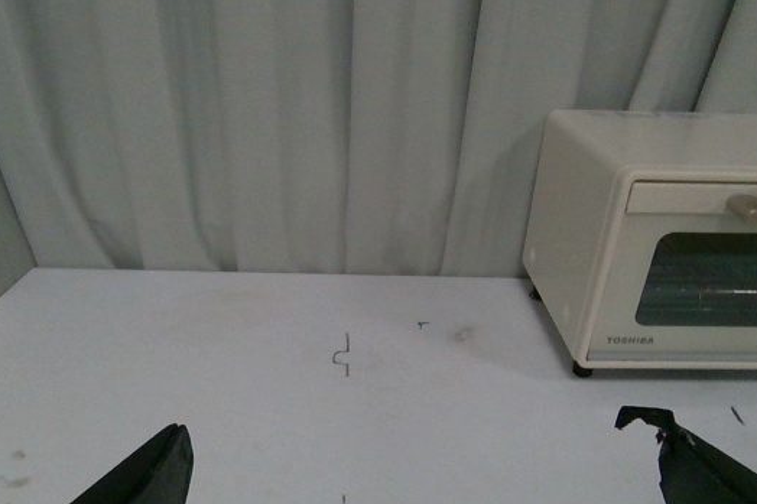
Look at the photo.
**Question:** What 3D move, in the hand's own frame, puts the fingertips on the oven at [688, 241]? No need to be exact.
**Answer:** 0.25 meters right, then 0.11 meters down, then 0.34 meters forward

